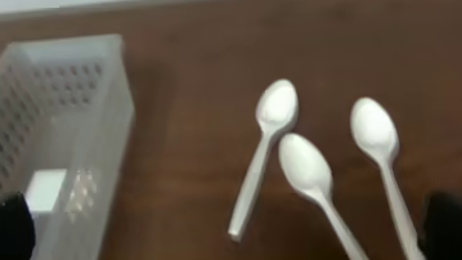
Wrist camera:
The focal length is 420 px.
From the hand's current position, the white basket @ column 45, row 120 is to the left.
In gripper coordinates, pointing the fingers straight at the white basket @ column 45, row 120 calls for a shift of 19 centimeters to the left and 16 centimeters down.
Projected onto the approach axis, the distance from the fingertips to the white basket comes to 31 centimeters.
